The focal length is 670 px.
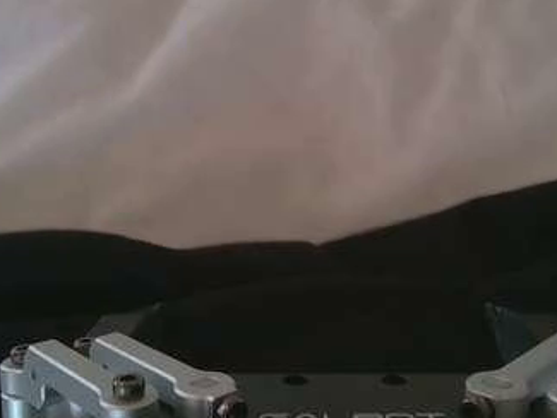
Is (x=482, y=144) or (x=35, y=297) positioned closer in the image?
(x=35, y=297)

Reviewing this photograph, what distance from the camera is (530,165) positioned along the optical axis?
0.921ft

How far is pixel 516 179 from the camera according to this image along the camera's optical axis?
0.912 feet

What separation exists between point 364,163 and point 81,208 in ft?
0.395

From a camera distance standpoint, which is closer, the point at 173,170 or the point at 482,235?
the point at 482,235

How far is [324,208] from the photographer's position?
0.280 m

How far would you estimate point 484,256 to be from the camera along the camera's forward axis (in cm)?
23.8

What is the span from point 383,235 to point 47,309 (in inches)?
4.94

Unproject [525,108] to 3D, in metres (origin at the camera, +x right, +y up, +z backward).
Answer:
(0.110, 0.045, -0.294)

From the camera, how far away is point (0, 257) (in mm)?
244

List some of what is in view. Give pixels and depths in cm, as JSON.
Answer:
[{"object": "dark cloth", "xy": [271, 314], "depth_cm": 21.6}]

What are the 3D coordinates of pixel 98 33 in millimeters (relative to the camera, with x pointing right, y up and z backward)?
(-90, 88, -332)

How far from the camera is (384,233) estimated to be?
0.257 metres

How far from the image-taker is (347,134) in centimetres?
29.6

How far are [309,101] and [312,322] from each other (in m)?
0.124

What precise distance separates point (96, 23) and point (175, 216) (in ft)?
0.406

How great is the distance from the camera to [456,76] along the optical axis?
0.306 m

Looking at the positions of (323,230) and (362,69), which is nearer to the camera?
(323,230)
